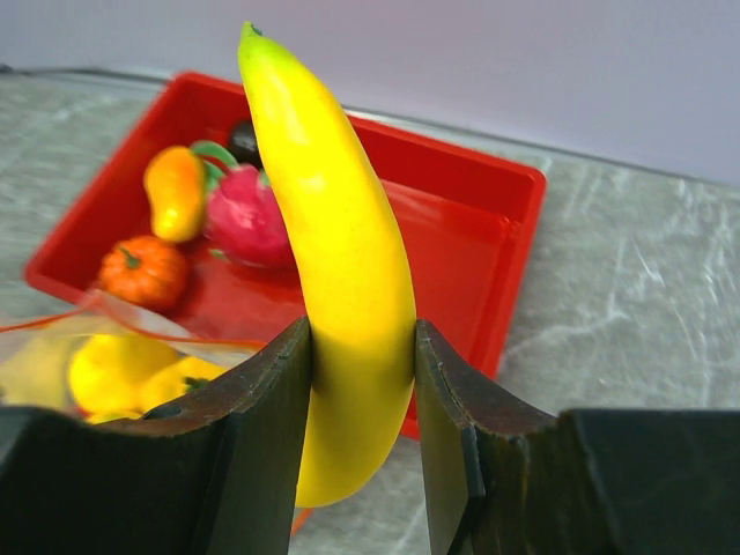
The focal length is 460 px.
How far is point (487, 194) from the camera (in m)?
0.51
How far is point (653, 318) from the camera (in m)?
0.48
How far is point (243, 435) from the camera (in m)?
0.07
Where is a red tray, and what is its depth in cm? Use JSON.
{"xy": [466, 205], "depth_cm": 53.3}
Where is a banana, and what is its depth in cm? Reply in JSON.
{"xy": [332, 201], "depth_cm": 12.3}
